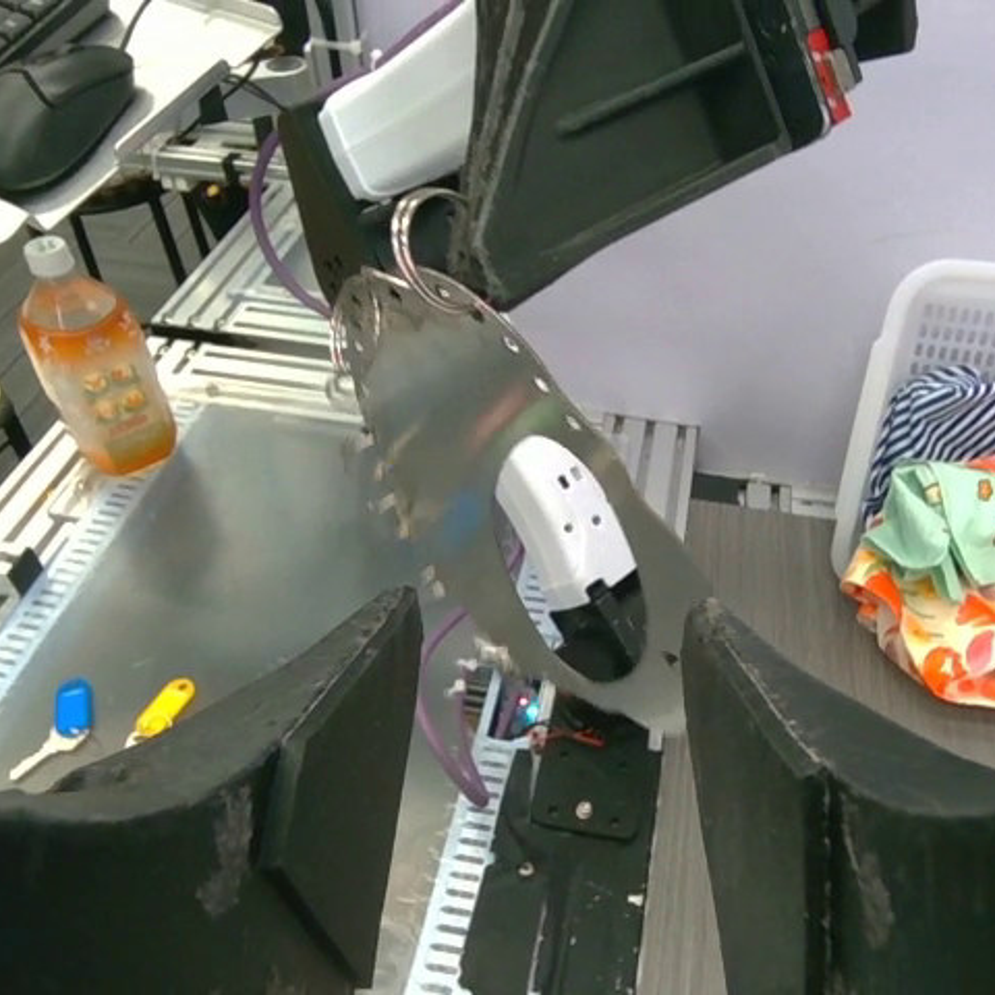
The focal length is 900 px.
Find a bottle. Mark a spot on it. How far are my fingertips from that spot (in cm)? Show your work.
Where the fingertips would meet: at (547, 617), depth ≈ 14.9 cm
Bottle: at (79, 326), depth ≈ 68.0 cm
Ahead = object depth − fingertip depth = 68.0 − 14.9 = 53.1 cm
Right of the fingertips ≈ -36.8 cm
Down from the fingertips ≈ -15.7 cm
Distance = √(ahead² + right² + down²) = √(53.1² + (-36.8)² + (-15.7)²) = 66.5 cm
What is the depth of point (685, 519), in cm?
77.2
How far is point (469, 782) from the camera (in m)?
0.59
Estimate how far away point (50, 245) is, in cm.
66.5
